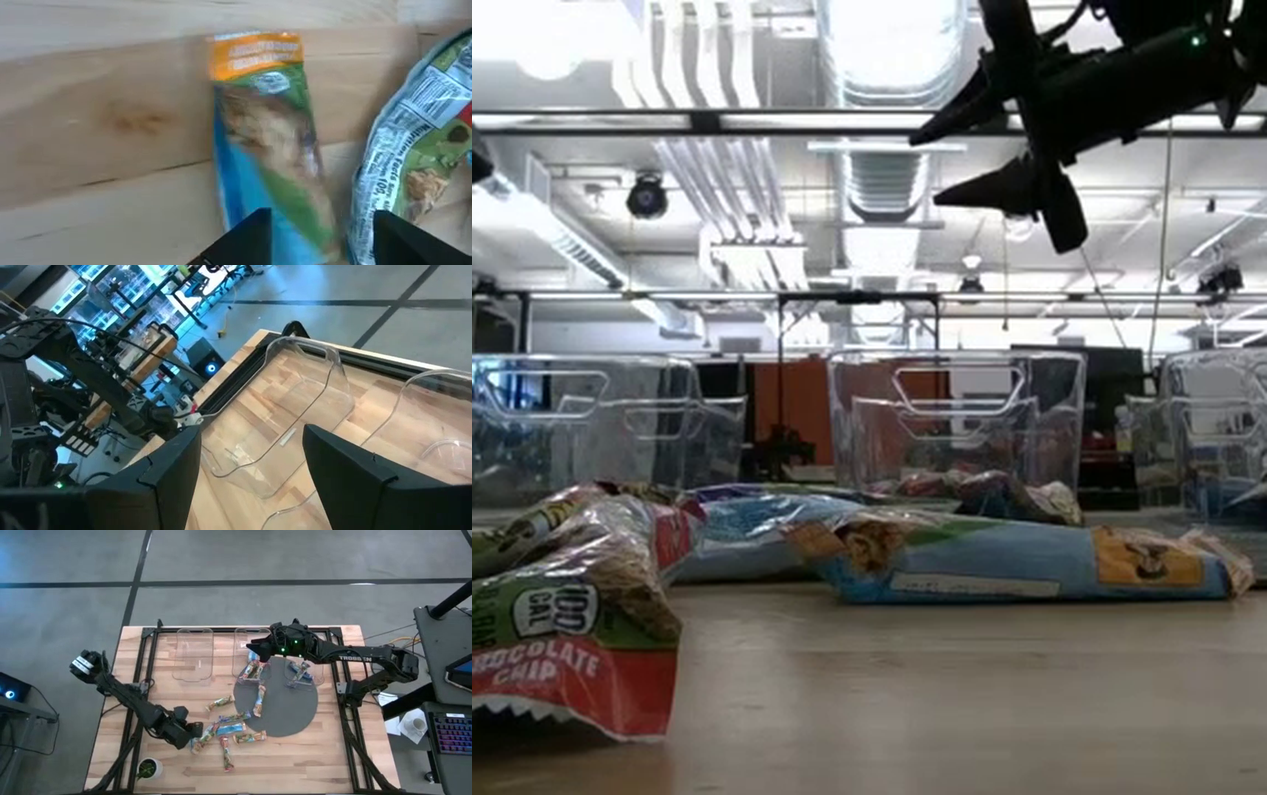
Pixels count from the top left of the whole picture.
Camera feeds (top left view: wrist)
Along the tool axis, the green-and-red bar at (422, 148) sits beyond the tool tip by 42 mm.
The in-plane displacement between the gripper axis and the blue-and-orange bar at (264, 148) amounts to 18 mm left and 21 mm up.
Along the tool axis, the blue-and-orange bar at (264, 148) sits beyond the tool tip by 10 mm.
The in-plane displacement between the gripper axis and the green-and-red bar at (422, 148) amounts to 43 mm right and 11 mm up.
